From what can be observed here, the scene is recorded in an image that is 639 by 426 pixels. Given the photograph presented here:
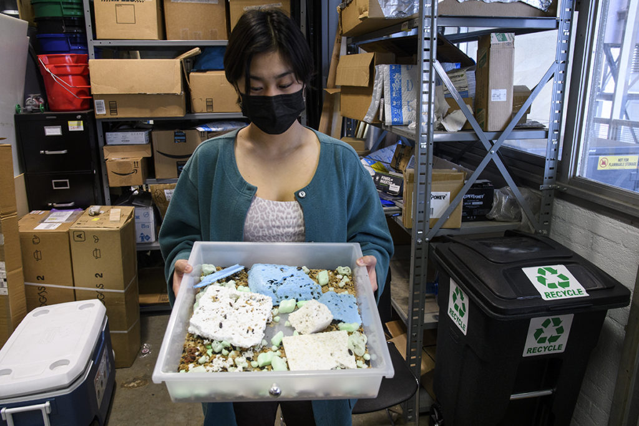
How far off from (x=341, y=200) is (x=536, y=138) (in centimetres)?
106

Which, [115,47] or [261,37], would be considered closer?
[261,37]

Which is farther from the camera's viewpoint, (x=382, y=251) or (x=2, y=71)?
(x=2, y=71)

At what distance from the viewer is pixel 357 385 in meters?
0.83

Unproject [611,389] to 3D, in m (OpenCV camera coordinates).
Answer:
(1.04, 0.63, 1.66)

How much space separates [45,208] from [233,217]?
7.07ft

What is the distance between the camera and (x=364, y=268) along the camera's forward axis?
1.09 metres

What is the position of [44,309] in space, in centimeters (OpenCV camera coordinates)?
(-131, 46, 222)

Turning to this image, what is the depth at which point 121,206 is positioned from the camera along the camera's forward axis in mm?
2842

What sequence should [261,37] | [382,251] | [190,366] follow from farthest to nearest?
[382,251] → [261,37] → [190,366]

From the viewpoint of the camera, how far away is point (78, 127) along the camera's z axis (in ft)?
9.06

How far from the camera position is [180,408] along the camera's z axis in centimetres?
227

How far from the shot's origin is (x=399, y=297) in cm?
234

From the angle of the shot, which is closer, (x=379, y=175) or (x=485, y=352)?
(x=485, y=352)

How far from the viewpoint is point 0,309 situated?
2.25 meters

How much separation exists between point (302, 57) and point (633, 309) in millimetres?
1270

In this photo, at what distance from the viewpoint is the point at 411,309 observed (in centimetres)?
204

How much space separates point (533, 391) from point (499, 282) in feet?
1.63

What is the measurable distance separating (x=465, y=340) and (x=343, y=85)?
144 centimetres

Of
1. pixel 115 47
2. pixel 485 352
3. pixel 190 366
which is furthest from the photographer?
pixel 115 47

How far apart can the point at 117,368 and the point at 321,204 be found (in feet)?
6.61

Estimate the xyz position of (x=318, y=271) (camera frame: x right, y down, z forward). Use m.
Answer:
(0.00, 0.15, 1.19)

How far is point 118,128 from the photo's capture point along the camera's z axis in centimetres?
296
